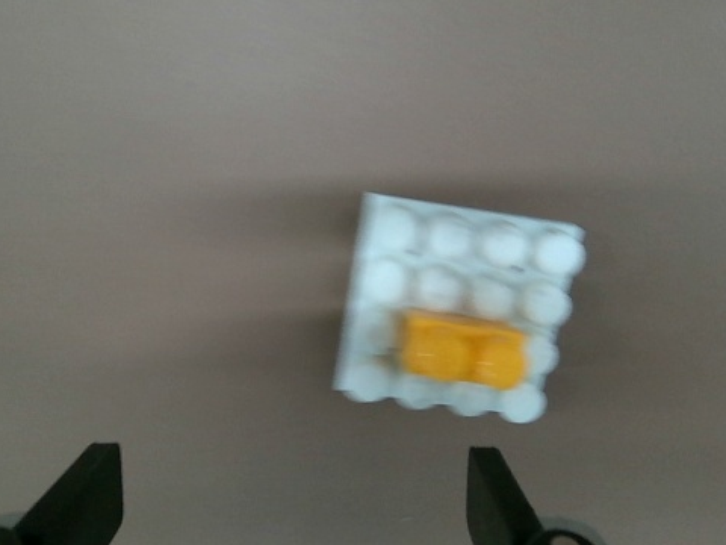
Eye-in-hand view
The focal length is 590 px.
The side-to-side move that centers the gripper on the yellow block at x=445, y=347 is 7 centimeters right.
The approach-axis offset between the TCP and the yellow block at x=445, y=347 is 15 centimeters.
